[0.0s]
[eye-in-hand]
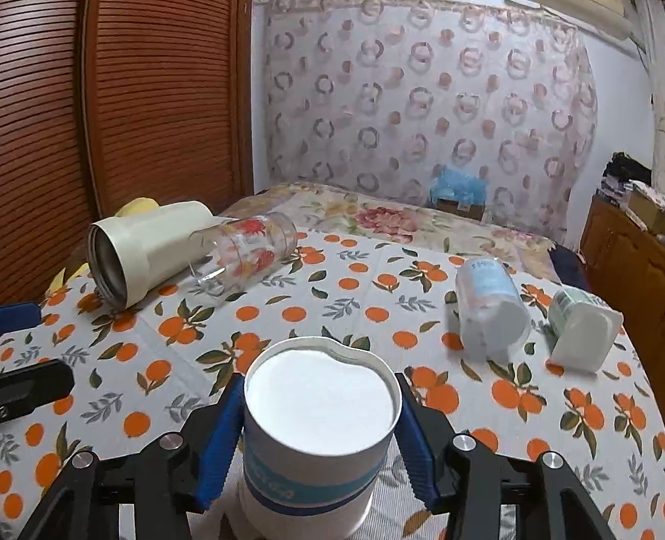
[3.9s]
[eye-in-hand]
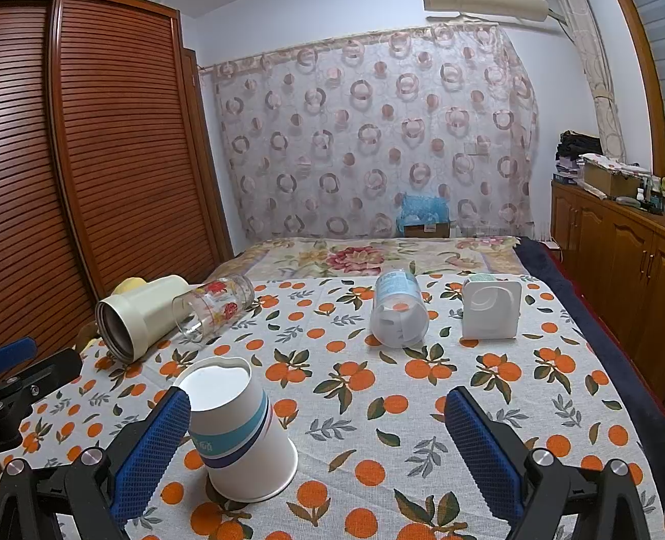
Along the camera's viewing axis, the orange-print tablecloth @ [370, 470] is 18.3 centimetres out.
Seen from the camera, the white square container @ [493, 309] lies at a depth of 29.2 centimetres.
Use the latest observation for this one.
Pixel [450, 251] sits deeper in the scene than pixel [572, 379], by 111.7 centimetres.
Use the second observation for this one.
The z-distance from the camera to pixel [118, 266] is 92.4 centimetres.
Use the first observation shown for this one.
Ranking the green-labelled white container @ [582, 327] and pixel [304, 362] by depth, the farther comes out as the green-labelled white container @ [582, 327].
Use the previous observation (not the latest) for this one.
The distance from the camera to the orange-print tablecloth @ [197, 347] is 22.9 centimetres.
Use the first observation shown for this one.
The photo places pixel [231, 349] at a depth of 23.0 centimetres.
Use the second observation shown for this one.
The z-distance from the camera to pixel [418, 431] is 20.9 centimetres.
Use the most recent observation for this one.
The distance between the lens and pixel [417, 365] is 28.4 centimetres.
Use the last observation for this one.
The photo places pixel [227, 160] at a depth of 233.2 centimetres.
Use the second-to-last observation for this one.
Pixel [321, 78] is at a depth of 192.9 centimetres.
